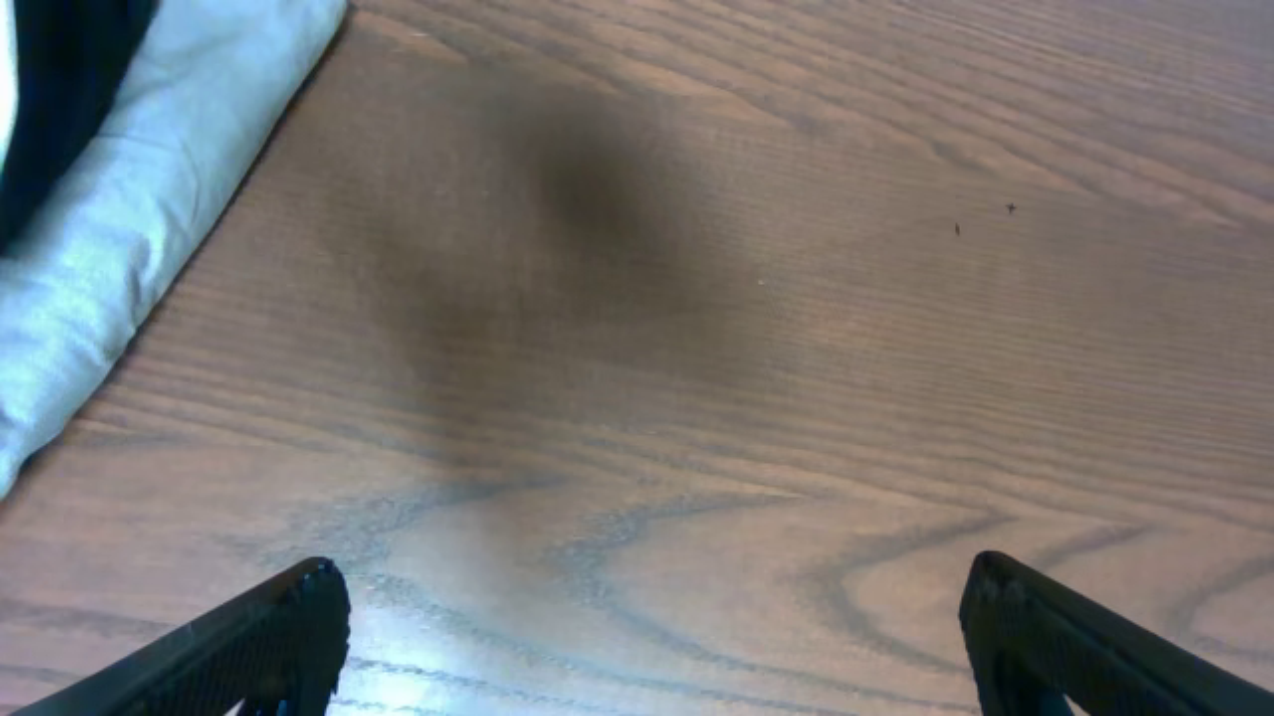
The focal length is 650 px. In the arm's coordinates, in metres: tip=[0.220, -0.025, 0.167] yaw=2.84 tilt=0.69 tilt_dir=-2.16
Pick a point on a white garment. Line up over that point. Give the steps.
White garment: pixel (227, 52)
Spot straight below the gripper: (539, 525)
Gap right in the picture ~ -0.129 m
Gap up in the picture ~ 0.177 m
Picture right, in the arm's axes = (cos(yaw), sin(yaw)) = (cos(2.84), sin(2.84)) = (-0.955, 0.297)
Picture up, in the arm's axes = (-sin(yaw), cos(yaw)) = (-0.297, -0.955)
Move = gap right * picture right + gap up * picture up = -0.129 * (-0.955, 0.297) + 0.177 * (-0.297, -0.955) = (0.071, -0.207) m
Target = tip + move = (0.220, -0.025) + (0.071, -0.207) = (0.291, -0.232) m
Length of the move = sqrt(0.071**2 + (-0.207)**2) = 0.219 m
Already lined up (within 0.02 m)? 0.219 >= 0.02, so no
